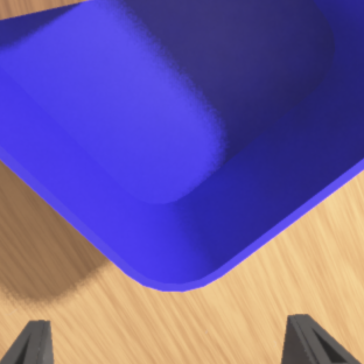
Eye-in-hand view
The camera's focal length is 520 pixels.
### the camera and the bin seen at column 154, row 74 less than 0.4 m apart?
Yep.

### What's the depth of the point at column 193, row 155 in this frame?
0.22 m.

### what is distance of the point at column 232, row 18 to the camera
0.20 m.

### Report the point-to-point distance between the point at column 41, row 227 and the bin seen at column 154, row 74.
0.08 m.

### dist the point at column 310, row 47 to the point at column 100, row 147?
0.09 m.

